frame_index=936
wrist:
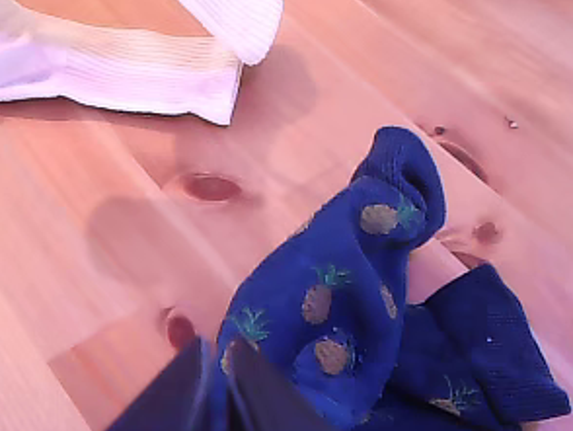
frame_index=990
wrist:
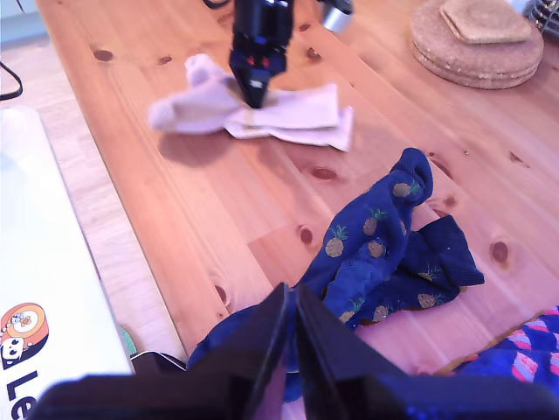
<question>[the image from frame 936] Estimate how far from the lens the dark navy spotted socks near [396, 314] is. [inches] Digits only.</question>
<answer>14.1</answer>
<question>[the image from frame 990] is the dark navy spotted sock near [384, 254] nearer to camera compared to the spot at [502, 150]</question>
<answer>Yes</answer>
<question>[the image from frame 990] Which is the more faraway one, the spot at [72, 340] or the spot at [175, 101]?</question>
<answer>spot at [175, 101]</answer>
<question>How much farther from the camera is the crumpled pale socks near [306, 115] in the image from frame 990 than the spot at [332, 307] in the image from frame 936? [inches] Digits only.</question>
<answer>4.5</answer>
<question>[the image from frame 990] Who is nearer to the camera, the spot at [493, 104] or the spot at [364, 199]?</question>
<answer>spot at [364, 199]</answer>
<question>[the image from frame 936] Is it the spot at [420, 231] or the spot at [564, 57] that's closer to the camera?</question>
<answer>spot at [420, 231]</answer>
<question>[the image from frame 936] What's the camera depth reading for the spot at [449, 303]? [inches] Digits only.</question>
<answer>15.1</answer>
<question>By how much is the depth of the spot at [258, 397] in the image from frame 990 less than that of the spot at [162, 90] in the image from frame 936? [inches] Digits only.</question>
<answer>14.8</answer>
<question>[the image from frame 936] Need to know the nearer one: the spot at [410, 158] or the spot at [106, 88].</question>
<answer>spot at [410, 158]</answer>
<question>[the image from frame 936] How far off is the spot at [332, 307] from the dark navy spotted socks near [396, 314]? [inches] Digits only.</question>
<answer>1.3</answer>
